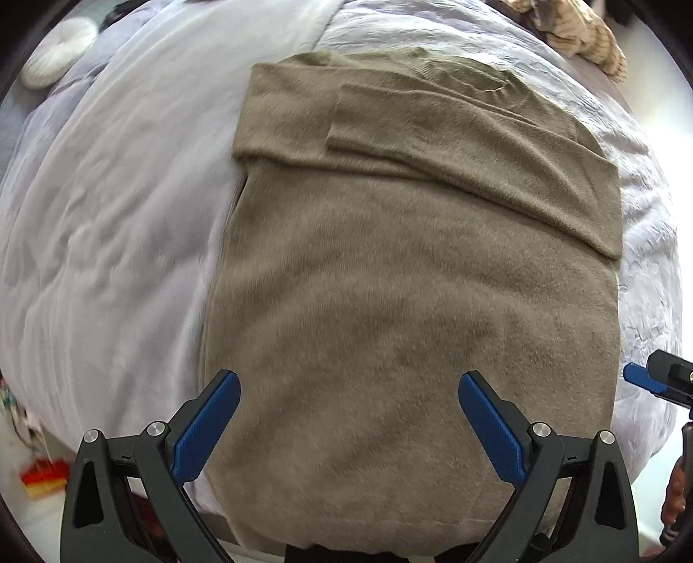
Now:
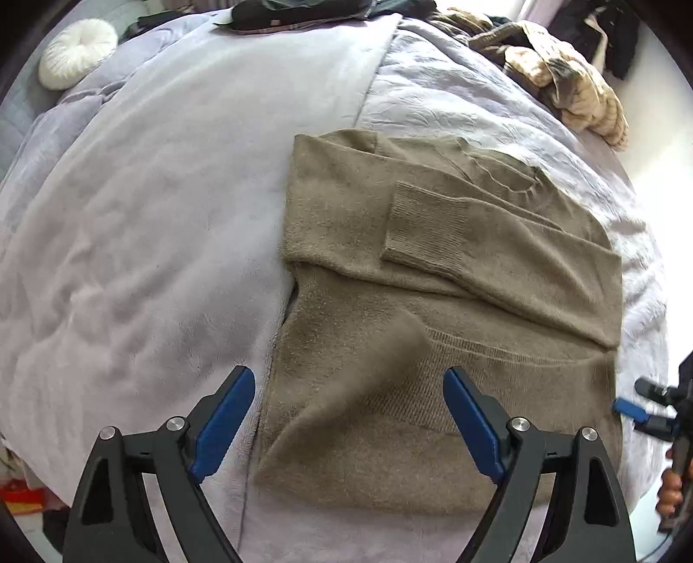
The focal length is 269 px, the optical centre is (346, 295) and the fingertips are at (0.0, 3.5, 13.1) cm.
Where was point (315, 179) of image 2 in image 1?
[268, 93]
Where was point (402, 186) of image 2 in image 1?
[347, 85]
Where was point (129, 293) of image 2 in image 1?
[112, 216]
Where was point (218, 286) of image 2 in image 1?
[180, 194]
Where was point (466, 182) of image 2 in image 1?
[420, 79]
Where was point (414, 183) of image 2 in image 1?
[361, 83]
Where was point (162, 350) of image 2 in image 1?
[135, 256]
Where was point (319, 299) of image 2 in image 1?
[265, 185]
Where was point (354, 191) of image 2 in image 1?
[302, 97]
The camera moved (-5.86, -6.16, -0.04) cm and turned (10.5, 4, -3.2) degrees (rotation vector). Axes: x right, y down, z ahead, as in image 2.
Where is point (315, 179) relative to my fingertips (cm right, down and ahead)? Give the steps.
In image 1: (268, 93)
Lens distortion: too large to triangulate
Depth: about 24.8 cm
Right of the camera: about -3.1 cm
Down from the camera: about -11.6 cm
Offset = (right, down, depth) - fingertips = (-3.1, -11.6, 24.8) - (0.0, 3.5, 13.1) = (-3.1, -15.1, 11.7) cm
Between the fingers? no
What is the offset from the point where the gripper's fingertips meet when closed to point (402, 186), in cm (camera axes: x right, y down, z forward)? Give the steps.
In image 1: (347, 85)
Lens distortion: significant, but it mostly cancels in the depth
With the camera's turn undone = (347, 85) rotated by (-10.5, -4, 3.2) degrees = (338, 155)
Parallax in x = 338 - 402 = -64 px
Pixels from centre = 338 - 346 = -8 px
Depth = (focal length * move right - pixels from centre * move ahead) / parallax = (269 * (-5.86) - (-8) * (-0.04)) / (-64) = (-1576.34 - 0.32) / (-64) = -1576.66 / (-64) = 24.6 cm
Right of the camera: about 5.5 cm
Down from the camera: about -10.8 cm
Offset = (right, down, depth) - fingertips = (5.5, -10.8, 24.6) - (0.0, 3.5, 13.1) = (5.5, -14.3, 11.5) cm
Between the fingers? no
